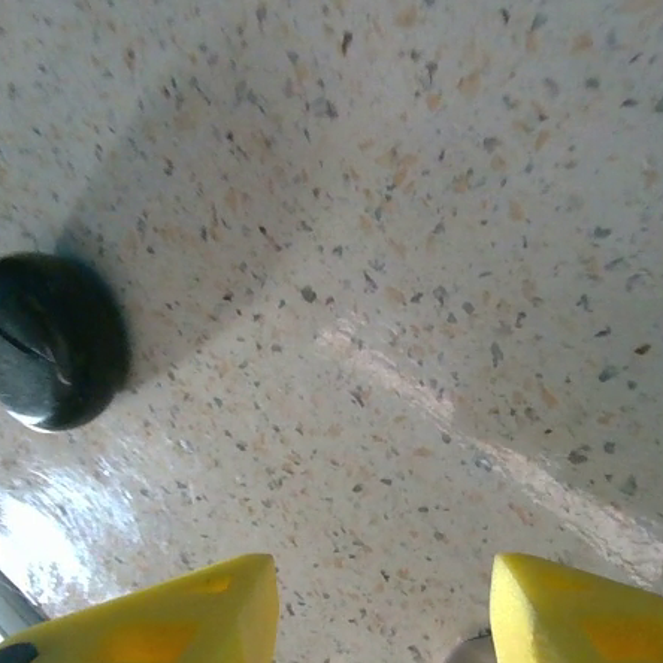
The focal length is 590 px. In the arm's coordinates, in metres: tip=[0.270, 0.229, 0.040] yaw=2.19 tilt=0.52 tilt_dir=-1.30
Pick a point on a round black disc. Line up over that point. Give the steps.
Round black disc: pixel (47, 341)
Going straight down, the gripper lands at: (455, 492)
Error right in the picture ≈ -0.103 m
Error up in the picture ≈ 0.024 m
Picture right, in the arm's axes = (cos(yaw), sin(yaw)) = (cos(2.19), sin(2.19)) = (-0.580, 0.814)
Picture up, in the arm's axes = (-sin(yaw), cos(yaw)) = (-0.814, -0.580)
Move = error right * picture right + error up * picture up = -0.103 * (-0.580, 0.814) + 0.024 * (-0.814, -0.580) = (0.040, -0.098) m
New position = tip + move = (0.270, 0.229) + (0.040, -0.098) = (0.310, 0.131) m
Distance to move = sqrt(0.040^2 + (-0.098)^2) = 0.106 m
Already lined up (within 0.02 m)? 0.106 >= 0.02, so no
